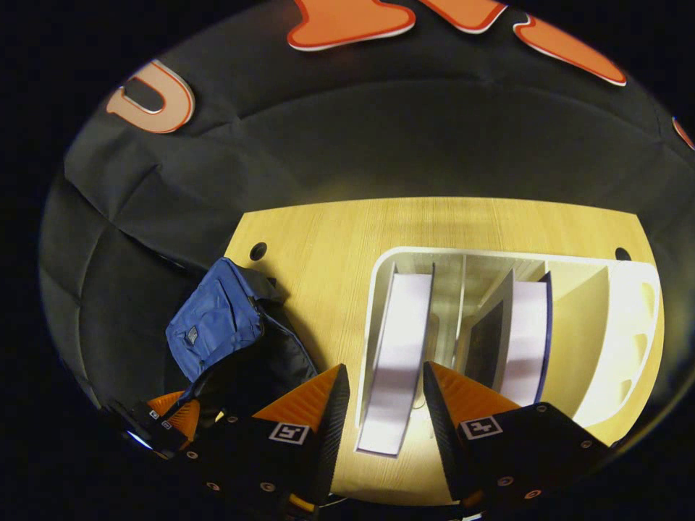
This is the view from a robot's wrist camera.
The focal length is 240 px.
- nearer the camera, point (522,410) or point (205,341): point (522,410)
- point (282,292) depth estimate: 18.7 inches
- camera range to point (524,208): 14.5 inches
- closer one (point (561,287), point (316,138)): point (561,287)
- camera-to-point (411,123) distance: 9.5 inches
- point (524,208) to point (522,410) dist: 18.6 inches
